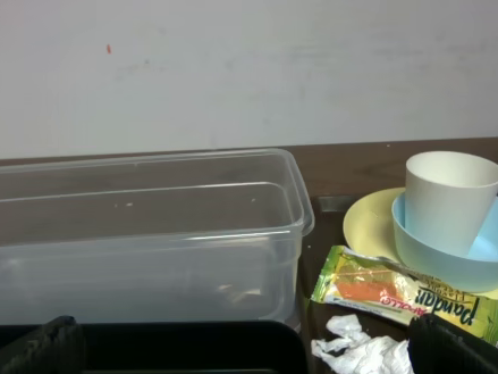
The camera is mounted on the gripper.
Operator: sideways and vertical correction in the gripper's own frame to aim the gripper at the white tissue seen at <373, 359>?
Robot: Right 9 cm / down 13 cm.
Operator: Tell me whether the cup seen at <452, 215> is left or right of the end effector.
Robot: Right.
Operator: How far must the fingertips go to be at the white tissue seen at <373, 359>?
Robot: Roughly 18 cm.
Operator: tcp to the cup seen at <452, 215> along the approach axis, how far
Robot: Roughly 20 cm.
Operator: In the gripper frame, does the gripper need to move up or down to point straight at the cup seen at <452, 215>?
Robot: Down.
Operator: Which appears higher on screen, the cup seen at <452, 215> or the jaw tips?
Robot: The cup seen at <452, 215>.
